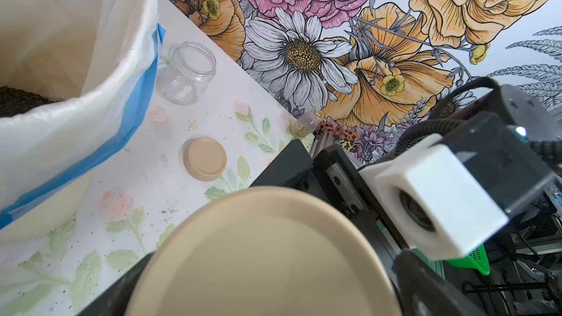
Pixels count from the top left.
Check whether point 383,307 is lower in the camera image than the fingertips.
yes
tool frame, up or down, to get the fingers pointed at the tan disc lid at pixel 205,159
down
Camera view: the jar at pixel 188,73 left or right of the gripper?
left
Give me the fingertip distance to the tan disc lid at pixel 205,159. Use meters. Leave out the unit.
0.404
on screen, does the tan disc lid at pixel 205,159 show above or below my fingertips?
above
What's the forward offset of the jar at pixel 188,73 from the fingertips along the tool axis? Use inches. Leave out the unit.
15.2
